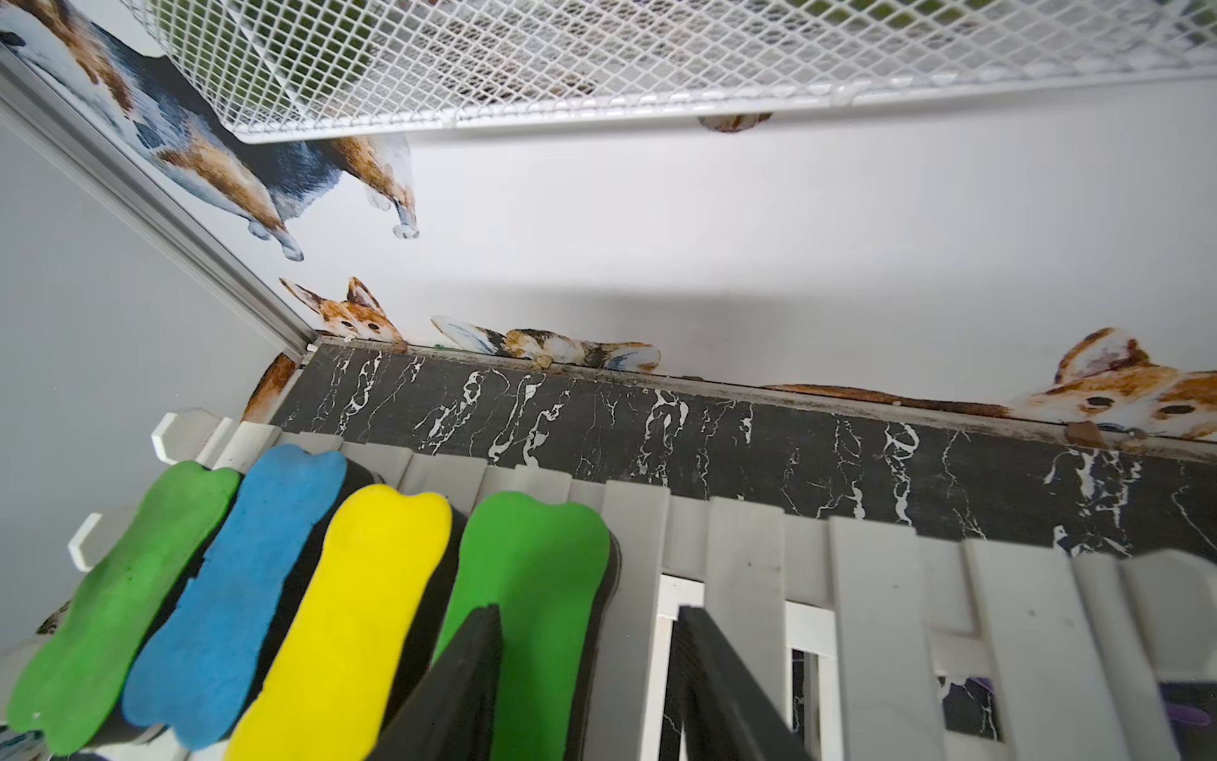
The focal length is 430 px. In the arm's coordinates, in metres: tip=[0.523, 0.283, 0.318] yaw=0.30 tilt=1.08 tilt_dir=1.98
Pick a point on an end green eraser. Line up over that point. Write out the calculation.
End green eraser: pixel (527, 578)
Spot straight below the gripper: (593, 628)
Offset right in the image ≈ -0.016 m
Offset up in the image ≈ 0.010 m
Image right, in the arm's axes = (cos(yaw), sin(yaw)) = (cos(0.30), sin(0.30)) = (0.955, 0.296)
Image up, in the arm's axes = (-sin(yaw), cos(yaw)) = (-0.296, 0.955)
Move = offset right * image right + offset up * image up = -0.016 * (0.955, 0.296) + 0.010 * (-0.296, 0.955) = (-0.018, 0.005) m
New position = tip + move = (0.523, 0.283) + (-0.018, 0.005) = (0.505, 0.288) m
Length of the move = sqrt((-0.018)^2 + 0.005^2) = 0.019 m
Lined up before the move (within 0.02 m)? 0.019 < 0.02, so yes
